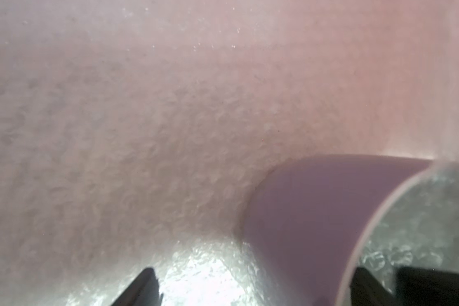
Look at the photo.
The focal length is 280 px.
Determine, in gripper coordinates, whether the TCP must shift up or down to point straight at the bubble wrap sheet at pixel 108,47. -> up
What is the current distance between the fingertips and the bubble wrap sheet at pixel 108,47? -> 11.0 centimeters
